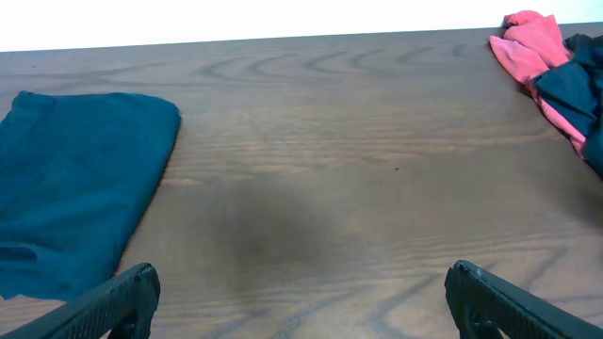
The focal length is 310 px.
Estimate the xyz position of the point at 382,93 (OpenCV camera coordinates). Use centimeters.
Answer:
(14.8, -14.3, 57.2)

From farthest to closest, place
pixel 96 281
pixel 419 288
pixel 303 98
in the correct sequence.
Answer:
pixel 303 98, pixel 419 288, pixel 96 281

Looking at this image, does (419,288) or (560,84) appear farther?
(560,84)

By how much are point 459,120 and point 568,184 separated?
191 mm

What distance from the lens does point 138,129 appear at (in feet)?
1.430

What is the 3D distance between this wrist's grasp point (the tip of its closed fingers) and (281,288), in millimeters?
288

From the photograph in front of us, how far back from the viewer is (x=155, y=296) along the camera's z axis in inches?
3.73

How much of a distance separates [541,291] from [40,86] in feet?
2.709

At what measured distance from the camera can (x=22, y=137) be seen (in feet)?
1.399

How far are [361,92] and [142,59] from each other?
1.388 ft

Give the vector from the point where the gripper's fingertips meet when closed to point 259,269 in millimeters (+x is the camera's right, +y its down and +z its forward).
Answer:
(-53, 88, 277)

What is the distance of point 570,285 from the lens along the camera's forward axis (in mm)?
384

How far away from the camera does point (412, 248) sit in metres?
0.401

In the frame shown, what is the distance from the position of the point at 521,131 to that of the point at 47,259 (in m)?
0.708

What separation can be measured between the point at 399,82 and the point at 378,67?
0.057 metres

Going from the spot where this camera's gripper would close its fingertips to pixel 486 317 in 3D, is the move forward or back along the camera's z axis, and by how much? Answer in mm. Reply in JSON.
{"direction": "back", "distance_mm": 19}

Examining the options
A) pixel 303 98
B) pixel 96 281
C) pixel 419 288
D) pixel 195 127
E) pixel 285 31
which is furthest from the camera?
pixel 285 31

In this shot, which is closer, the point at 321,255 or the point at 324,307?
the point at 324,307

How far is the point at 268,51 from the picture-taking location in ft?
2.049

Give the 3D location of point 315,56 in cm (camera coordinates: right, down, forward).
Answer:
(2.3, -23.3, 62.4)

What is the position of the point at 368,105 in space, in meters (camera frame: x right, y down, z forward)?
(0.116, -0.115, 0.550)

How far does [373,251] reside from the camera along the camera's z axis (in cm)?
39.4

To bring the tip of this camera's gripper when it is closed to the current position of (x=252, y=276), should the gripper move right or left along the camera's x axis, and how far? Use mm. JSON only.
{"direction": "left", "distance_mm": 61}

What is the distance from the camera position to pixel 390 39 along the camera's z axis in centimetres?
67.6

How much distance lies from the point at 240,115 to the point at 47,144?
10.76 inches

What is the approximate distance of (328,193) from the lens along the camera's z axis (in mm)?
440
